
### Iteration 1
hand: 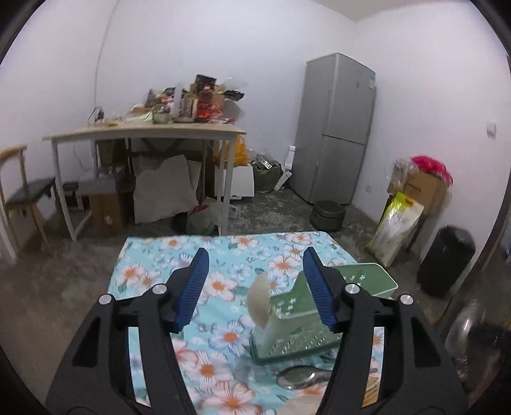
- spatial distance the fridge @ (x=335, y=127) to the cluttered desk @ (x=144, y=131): 165.4 cm
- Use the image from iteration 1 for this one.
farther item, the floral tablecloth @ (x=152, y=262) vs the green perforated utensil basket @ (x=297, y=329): The floral tablecloth
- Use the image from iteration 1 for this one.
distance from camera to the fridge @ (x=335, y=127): 170.7 cm

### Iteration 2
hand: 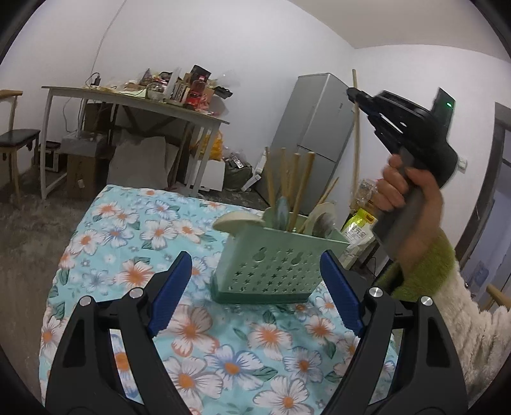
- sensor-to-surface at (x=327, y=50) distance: 205.0 cm
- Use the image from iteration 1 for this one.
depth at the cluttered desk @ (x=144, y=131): 76.4 cm
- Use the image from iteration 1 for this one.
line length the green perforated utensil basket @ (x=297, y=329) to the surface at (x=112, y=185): 126.2 cm
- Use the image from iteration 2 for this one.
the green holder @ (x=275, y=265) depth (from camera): 25.6 cm
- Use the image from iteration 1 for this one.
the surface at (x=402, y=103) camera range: 139.8 cm
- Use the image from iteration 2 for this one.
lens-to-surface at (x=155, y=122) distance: 160.8 cm
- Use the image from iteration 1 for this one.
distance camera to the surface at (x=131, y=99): 162.4 cm
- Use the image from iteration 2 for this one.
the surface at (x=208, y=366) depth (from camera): 15.2 cm
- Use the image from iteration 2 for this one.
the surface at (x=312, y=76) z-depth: 185.2 cm
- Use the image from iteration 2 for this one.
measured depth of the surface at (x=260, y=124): 227.3 cm
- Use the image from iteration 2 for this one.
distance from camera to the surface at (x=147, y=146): 126.0 cm
